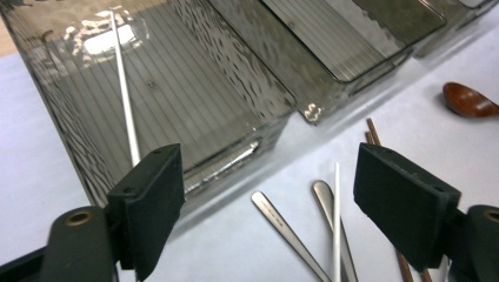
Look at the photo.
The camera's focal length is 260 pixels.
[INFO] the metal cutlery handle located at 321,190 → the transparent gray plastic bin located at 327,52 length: 7.0 in.
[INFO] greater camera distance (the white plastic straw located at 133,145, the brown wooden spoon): The brown wooden spoon.
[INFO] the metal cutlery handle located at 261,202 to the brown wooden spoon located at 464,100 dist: 10.3 in.
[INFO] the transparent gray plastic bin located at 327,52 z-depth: 12.5 in.
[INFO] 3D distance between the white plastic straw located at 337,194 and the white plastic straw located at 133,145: 7.8 in.
